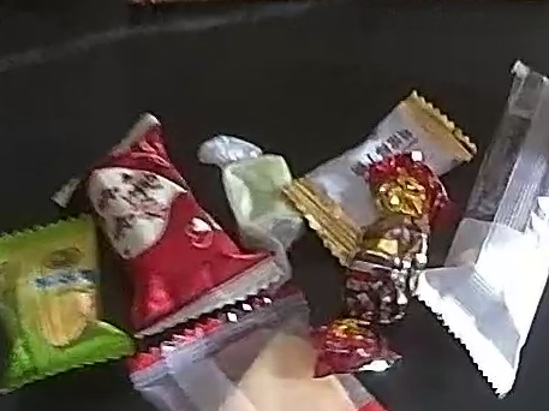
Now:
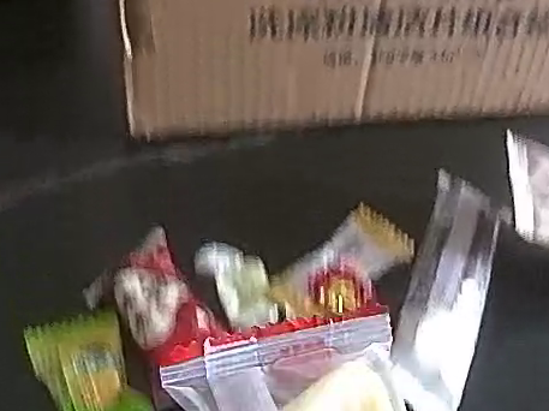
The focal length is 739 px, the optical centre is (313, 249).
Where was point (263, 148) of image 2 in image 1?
[292, 21]
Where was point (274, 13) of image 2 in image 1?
out of view
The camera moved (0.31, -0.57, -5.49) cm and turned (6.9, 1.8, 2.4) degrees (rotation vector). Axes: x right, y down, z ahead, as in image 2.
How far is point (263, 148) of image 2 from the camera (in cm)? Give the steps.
Match in image 1: (292, 21)
Lens distortion: too large to triangulate
Estimated depth ≈ 31.3 cm
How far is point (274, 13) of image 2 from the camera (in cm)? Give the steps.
Match in image 1: out of view, so can't triangulate
Estimated depth ≈ 27.6 cm
